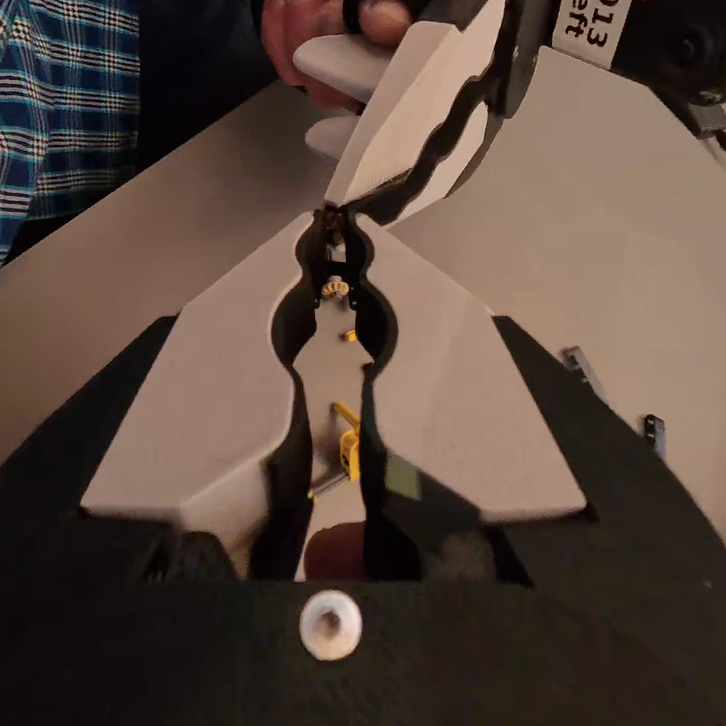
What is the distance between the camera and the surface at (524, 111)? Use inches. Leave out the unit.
13.6

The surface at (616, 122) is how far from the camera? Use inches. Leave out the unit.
15.4

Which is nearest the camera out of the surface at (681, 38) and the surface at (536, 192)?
surface at (681, 38)

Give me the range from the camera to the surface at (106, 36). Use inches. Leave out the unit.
8.8

